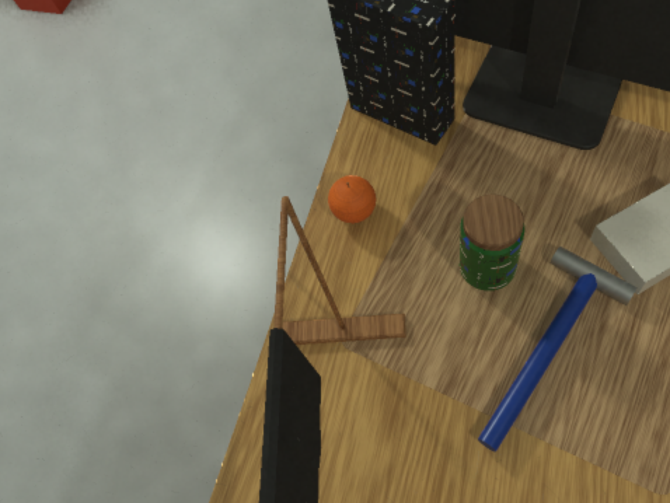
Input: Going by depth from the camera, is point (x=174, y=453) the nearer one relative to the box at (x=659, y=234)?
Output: No.
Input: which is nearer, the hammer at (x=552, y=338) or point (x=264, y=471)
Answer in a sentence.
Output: Point (x=264, y=471) is nearer the lens.
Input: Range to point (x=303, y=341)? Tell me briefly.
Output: Somewhere near 0.785 meters.
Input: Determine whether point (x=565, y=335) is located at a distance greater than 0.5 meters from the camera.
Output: Yes.
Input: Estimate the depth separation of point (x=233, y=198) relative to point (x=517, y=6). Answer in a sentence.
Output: It's 1.071 meters deeper.
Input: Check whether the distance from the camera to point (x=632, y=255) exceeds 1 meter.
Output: No.
